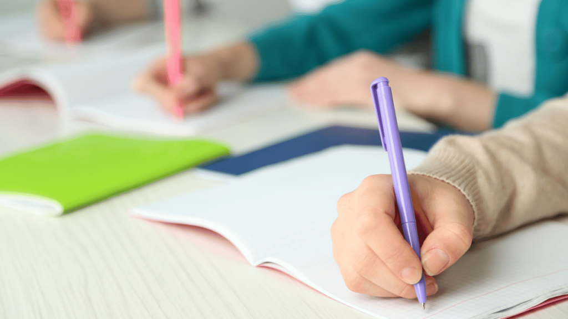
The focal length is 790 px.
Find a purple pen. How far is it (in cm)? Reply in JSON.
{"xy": [396, 169], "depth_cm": 44.6}
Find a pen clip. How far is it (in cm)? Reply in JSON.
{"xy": [378, 111], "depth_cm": 44.5}
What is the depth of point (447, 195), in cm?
48.0
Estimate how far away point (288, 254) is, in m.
0.510
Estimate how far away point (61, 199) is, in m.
0.611
